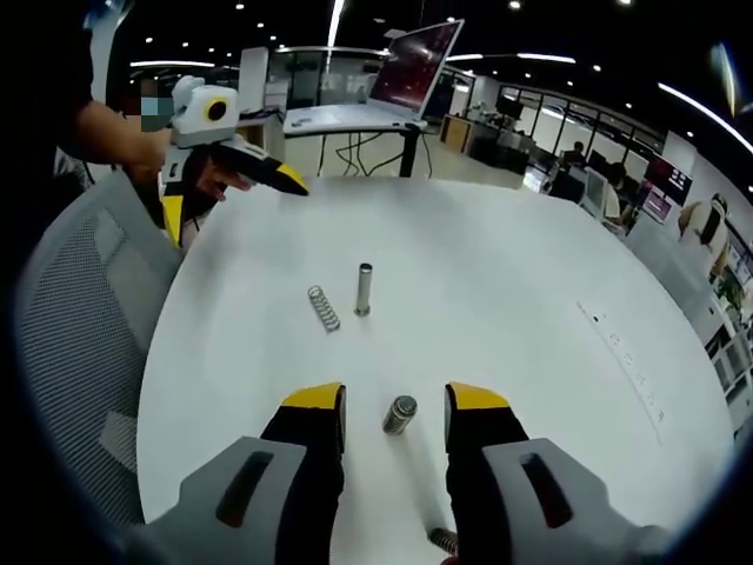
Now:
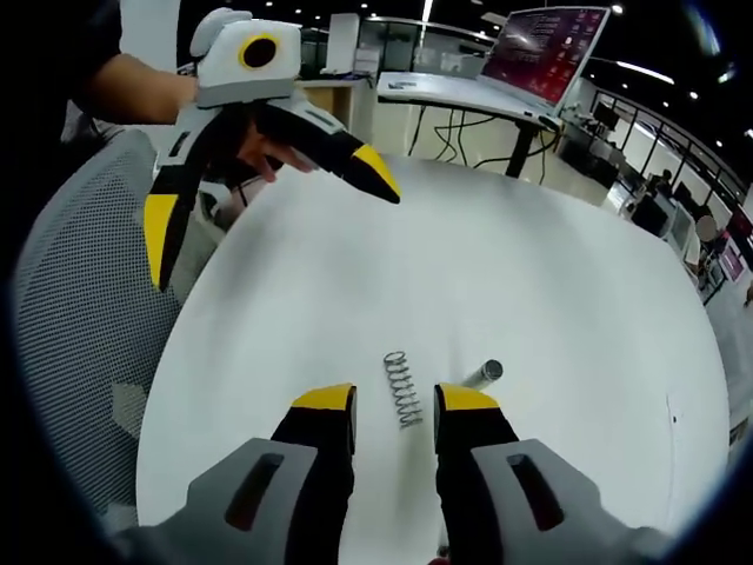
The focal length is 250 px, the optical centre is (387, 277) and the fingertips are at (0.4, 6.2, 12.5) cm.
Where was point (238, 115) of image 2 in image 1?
[200, 153]
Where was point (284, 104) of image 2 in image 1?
[230, 143]
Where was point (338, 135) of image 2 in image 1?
[266, 161]
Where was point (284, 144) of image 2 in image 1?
[231, 171]
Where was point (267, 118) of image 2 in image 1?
[220, 154]
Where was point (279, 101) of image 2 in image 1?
[227, 142]
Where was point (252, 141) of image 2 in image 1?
[207, 172]
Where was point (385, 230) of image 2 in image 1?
[312, 238]
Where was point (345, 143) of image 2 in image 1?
[271, 164]
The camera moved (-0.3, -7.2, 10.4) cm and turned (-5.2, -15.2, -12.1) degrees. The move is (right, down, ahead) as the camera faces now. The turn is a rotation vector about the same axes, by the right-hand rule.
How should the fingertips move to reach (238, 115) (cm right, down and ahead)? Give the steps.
Match in image 1: (200, 153)
Lens distortion: too large to triangulate
Estimated depth ≈ 13.5 cm
Right of the camera ≈ -11.4 cm
Down from the camera ≈ -12.3 cm
From the fingertips = (right, down, depth) − fingertips = (-11.4, -12.3, 13.5) − (0.4, 6.2, 12.5) = (-11.8, -18.5, 1.0) cm
Between the fingers? no
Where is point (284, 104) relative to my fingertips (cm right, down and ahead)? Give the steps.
Match in image 1: (230, 143)
Lens distortion: too large to triangulate
Estimated depth ≈ 14.4 cm
Right of the camera ≈ -7.8 cm
Down from the camera ≈ -13.1 cm
From the fingertips = (right, down, depth) − fingertips = (-7.8, -13.1, 14.4) − (0.4, 6.2, 12.5) = (-8.2, -19.3, 1.9) cm
Between the fingers? no
